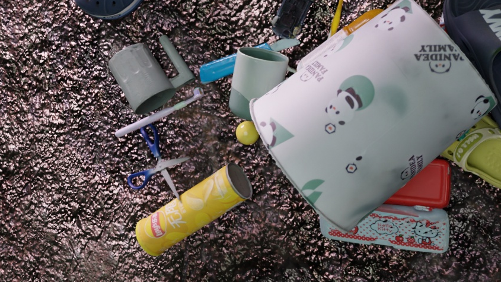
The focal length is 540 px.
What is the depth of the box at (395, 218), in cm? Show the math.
Edges: (319, 217), (448, 218)
True span across the view ~ 20.1 cm
Span in the image = sqrt((448 - 319)**2 + (218 - 217)**2) = 129 px
Depth = focal length * true span / span in the image = 540 * 20.1 / 129 = 84.1 cm
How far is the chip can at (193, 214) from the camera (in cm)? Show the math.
Edges: (140, 244), (246, 175)
True span across the view ~ 22.0 cm
Span in the image = sqrt((246 - 140)**2 + (244 - 175)**2) = 126 px
Depth = focal length * true span / span in the image = 540 * 22.0 / 126 = 94.3 cm
